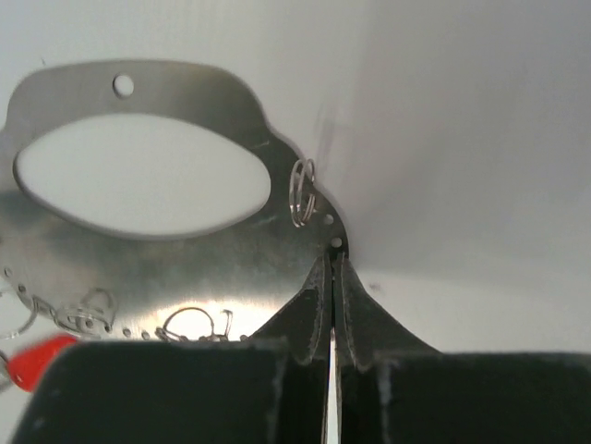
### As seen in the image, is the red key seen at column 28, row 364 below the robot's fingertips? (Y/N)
Y

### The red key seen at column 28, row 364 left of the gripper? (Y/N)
Y

